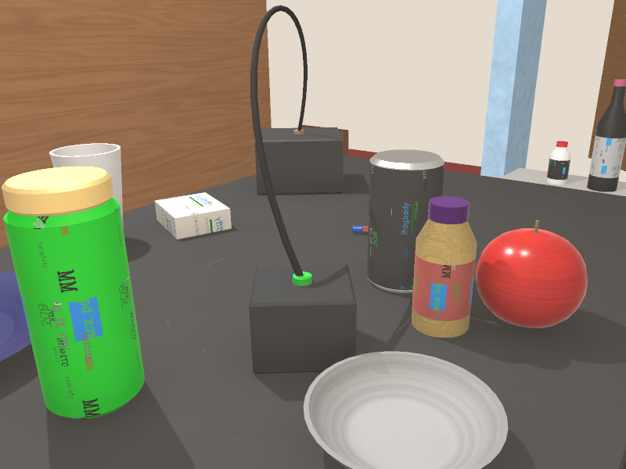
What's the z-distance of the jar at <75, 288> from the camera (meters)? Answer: roughly 0.304 m
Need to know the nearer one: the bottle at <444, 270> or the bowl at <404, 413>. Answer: the bowl
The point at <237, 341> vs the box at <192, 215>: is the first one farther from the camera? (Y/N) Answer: N
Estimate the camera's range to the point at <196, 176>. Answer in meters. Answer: roughly 1.038 m
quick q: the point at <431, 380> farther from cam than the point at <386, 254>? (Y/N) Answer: N
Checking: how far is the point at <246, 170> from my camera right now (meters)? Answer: roughly 1.144 m
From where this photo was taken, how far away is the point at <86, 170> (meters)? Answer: roughly 0.324 m
